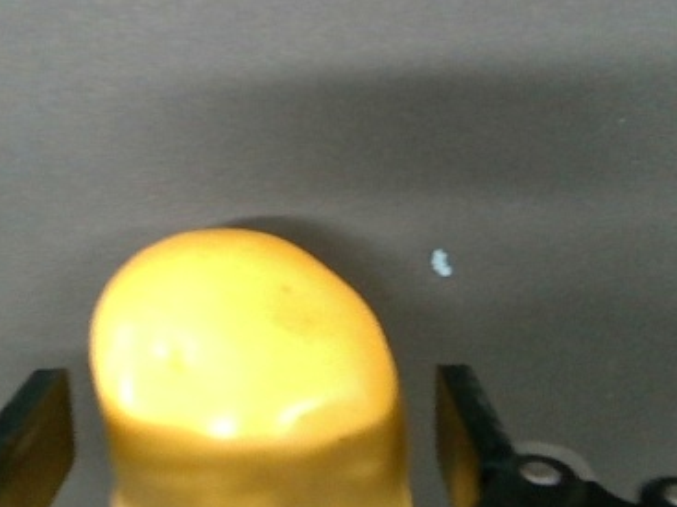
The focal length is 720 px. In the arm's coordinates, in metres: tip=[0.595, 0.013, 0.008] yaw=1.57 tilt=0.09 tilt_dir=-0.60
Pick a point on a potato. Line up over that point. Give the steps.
Potato: pixel (249, 391)
Going straight down, the gripper lands at: (256, 421)
Gap right in the picture: about 0.004 m
Gap up in the picture: about 0.028 m
Picture right, in the arm's axes = (cos(yaw), sin(yaw)) = (cos(1.57), sin(1.57)) = (0.001, 1.000)
Picture up, in the arm's axes = (-sin(yaw), cos(yaw)) = (-1.000, 0.001)
Move = gap right * picture right + gap up * picture up = 0.004 * (0.001, 1.000) + 0.028 * (-1.000, 0.001) = (-0.028, 0.004) m
New position = tip + move = (0.595, 0.013) + (-0.028, 0.004) = (0.567, 0.017) m
Length of the move = sqrt((-0.028)^2 + 0.004^2) = 0.028 m
Lined up before the move (within 0.02 m)? 0.028 >= 0.02, so no
